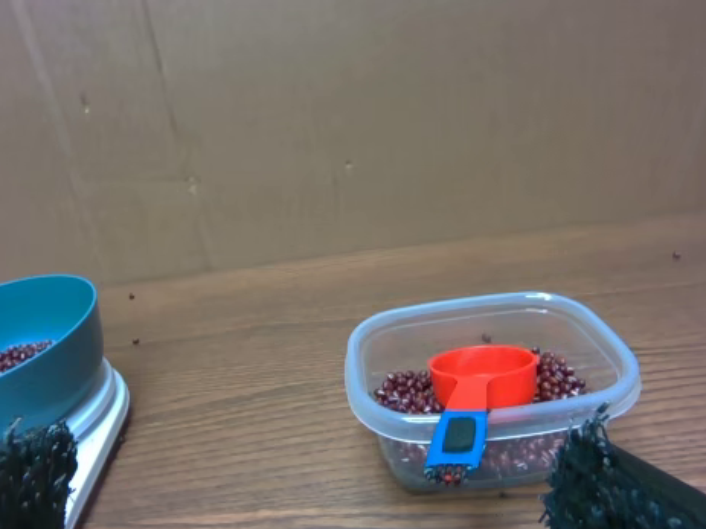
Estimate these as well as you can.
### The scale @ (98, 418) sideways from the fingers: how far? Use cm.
Left: 16.3 cm.

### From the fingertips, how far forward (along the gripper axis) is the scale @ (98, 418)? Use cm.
21.0 cm.

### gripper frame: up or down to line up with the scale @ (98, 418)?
Down.

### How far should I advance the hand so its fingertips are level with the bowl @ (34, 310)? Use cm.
30.0 cm.

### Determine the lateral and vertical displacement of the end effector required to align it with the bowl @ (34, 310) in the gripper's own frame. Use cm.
Left: 24.9 cm, then down: 13.6 cm.

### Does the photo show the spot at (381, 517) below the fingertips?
Yes.

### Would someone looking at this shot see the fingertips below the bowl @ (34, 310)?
Yes.

